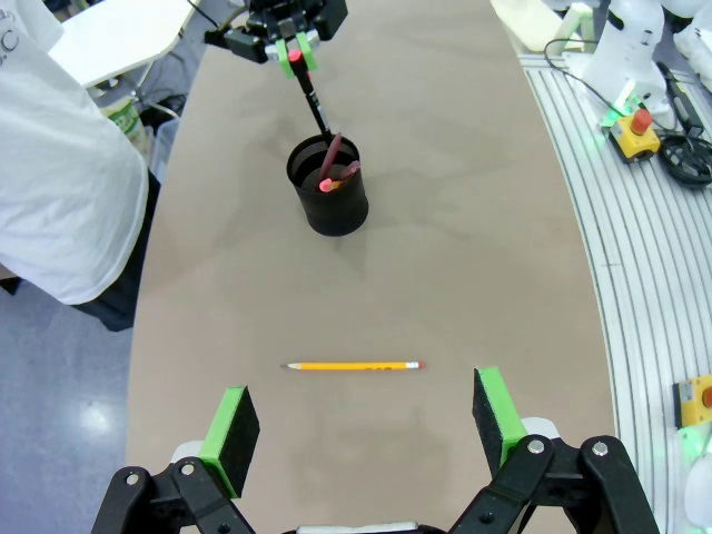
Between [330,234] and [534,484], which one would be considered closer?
[534,484]

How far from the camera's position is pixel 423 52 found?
0.625 m

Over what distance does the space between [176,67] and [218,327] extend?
2368 millimetres

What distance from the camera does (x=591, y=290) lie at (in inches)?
17.36

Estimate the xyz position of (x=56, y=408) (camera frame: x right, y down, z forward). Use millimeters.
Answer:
(-1434, 623, 1467)

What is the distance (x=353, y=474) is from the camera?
40.2cm

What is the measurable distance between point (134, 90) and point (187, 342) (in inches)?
81.02

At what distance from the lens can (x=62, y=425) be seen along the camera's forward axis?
1434 millimetres

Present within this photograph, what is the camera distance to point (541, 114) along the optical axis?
0.548 m

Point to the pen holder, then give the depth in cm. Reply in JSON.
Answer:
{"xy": [327, 211], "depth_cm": 45.8}

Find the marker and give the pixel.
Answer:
(316, 105)

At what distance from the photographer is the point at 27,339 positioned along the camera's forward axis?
5.311 feet

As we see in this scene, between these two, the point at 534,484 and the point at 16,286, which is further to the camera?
the point at 16,286

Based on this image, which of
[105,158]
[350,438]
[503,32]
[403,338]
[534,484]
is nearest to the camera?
[534,484]

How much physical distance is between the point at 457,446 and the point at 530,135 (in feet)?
1.444

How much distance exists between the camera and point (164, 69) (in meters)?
2.150

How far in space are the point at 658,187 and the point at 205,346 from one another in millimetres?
835

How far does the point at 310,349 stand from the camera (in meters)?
0.460

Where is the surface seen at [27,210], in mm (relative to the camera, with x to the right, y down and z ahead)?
(-459, -93, 422)
